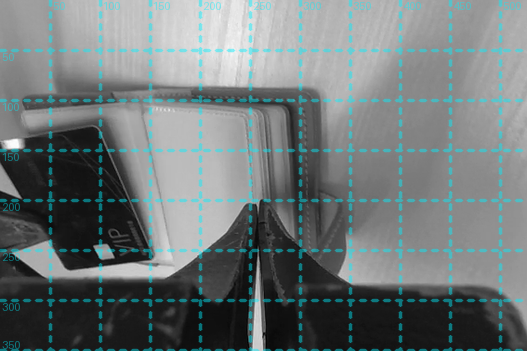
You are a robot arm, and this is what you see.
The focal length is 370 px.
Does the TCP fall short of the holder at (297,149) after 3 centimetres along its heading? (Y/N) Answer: N.
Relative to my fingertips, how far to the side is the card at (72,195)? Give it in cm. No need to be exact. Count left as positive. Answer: 10
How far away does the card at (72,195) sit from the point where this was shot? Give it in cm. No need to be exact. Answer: 19
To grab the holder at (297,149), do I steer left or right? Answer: right
